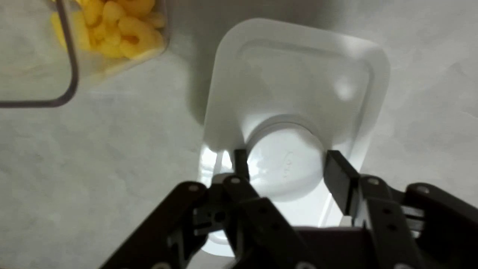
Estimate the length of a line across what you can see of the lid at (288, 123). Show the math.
True size ≈ 10.2 cm
Edge pixels: (207, 105), (369, 141)
Apparent size = √((369 − 207)² + (141 − 105)²) = 166 px
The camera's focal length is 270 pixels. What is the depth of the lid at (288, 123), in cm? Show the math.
Depth = focal length × true size ÷ apparent size = 270 × 10.2 ÷ 166 = 16.6 cm
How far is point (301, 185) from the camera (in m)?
0.167
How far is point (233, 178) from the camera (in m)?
0.125
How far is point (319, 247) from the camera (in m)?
0.088
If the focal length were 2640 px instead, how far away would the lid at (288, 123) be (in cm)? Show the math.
Depth = focal length × true size ÷ apparent size = 2640 × 10.2 ÷ 166 = 162.2 cm
